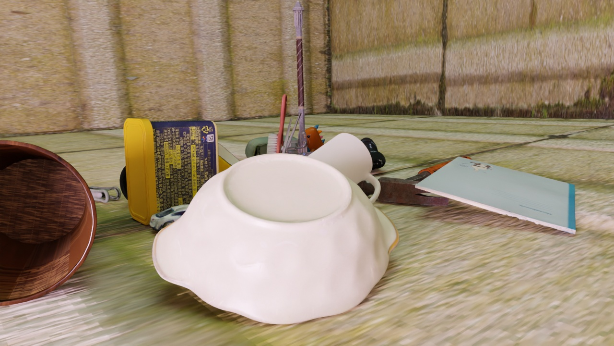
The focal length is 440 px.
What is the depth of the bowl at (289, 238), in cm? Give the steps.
Edge pixels: (154, 237), (398, 237)
Physical size ≈ 20.9 cm
Size in pixels = 398 − 154 = 244 px
Distance = focal length × physical size ÷ size in pixels = 440 × 20.9 ÷ 244 = 37.7 cm
